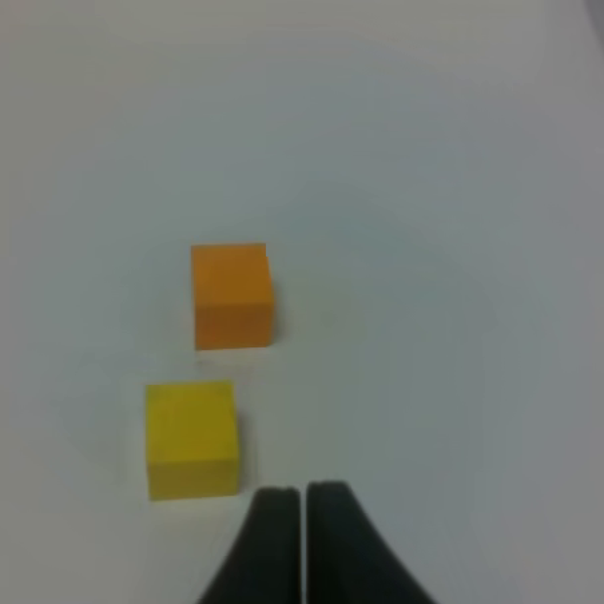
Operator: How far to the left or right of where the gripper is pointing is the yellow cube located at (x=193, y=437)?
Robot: The left/right gap between the gripper fingers and the yellow cube located at (x=193, y=437) measures 3 centimeters left.
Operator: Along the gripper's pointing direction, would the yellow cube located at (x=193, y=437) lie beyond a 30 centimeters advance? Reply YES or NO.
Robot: NO
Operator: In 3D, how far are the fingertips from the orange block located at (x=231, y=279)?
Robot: The gap from the gripper tips to the orange block located at (x=231, y=279) is around 30 centimeters.
